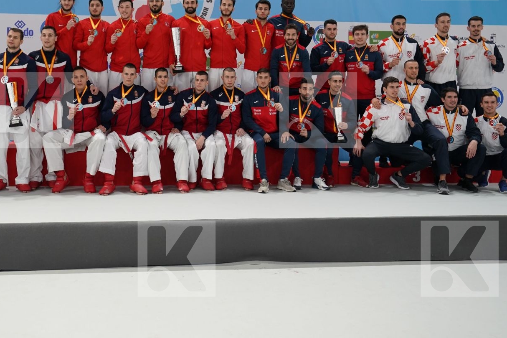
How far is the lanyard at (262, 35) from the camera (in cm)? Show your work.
Opposite edges: (257, 17), (264, 53)
True size ~ 45.9 cm
Apparent size = sqrt((264 - 257)**2 + (53 - 17)**2) = 37 px
Focal length ~ 580 px
Distance = focal length * true size / apparent size = 580 * 45.9 / 37 = 719.5 cm
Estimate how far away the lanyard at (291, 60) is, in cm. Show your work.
Opposite edges: (286, 47), (289, 71)
True size ~ 30.9 cm
Apparent size = sqrt((289 - 286)**2 + (71 - 47)**2) = 24 px
Distance = focal length * true size / apparent size = 580 * 30.9 / 24 = 746.8 cm
